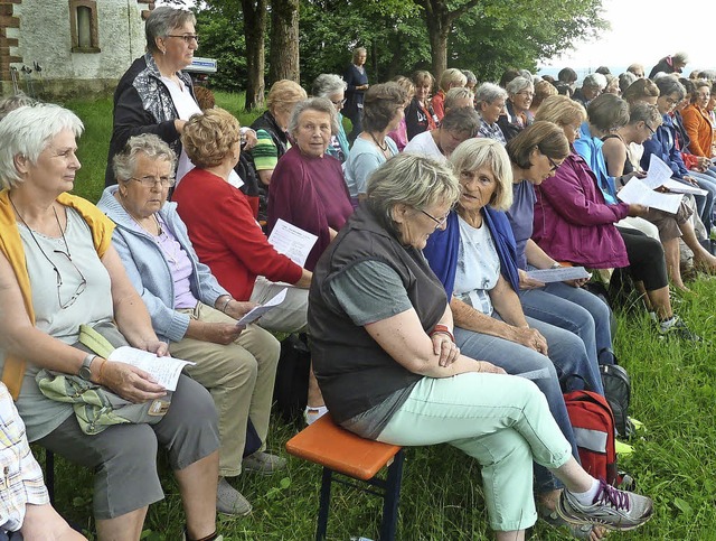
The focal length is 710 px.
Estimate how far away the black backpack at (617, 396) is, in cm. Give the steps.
Opposite edges: (612, 363), (626, 438)
True size ≈ 38.7 cm
Size in pixels = sqrt((626 - 612)^2 + (438 - 363)^2) = 76 px
Depth = focal length * true size / size in pixels = 710 * 38.7 / 76 = 361.5 cm
